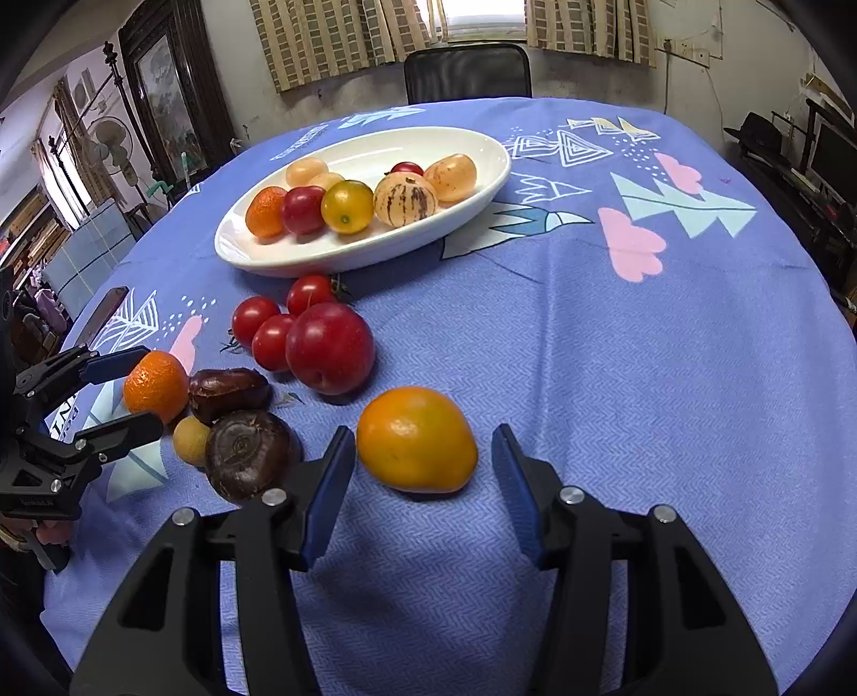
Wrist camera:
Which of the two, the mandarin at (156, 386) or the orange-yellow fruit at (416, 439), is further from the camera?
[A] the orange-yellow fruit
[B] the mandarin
[B]
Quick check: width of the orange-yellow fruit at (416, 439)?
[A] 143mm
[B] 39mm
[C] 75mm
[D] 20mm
[B]
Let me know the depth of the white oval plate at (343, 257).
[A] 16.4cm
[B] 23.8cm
[A]
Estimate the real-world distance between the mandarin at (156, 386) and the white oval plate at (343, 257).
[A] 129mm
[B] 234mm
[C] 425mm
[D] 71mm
[A]
